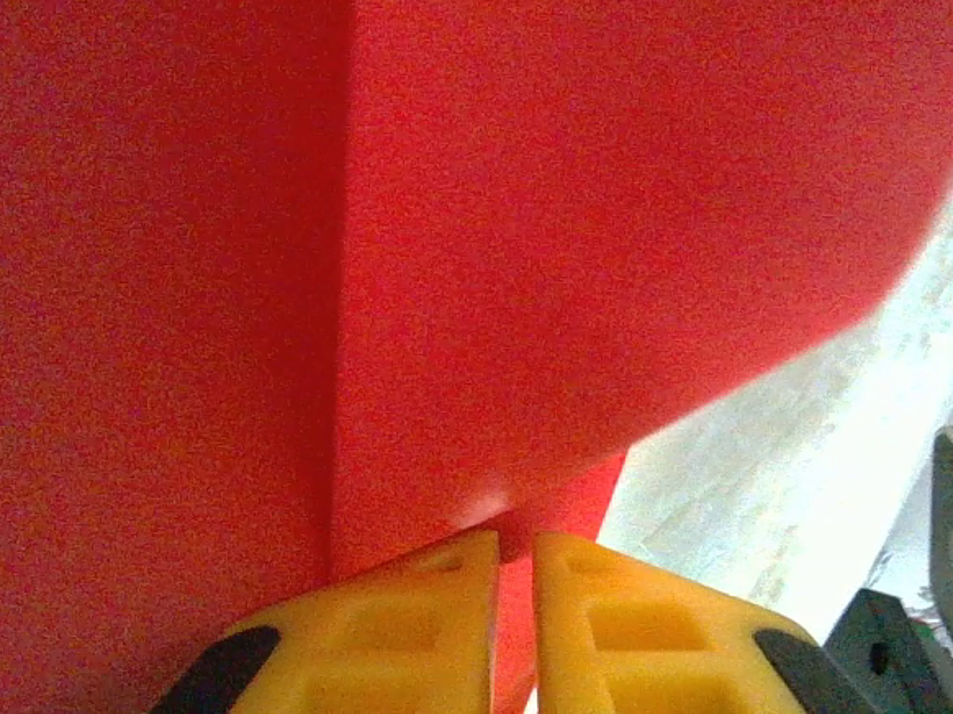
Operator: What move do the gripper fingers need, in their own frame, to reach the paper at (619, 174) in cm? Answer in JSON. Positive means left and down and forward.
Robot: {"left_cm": -1.3, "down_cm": -5.4, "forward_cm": 1.1}
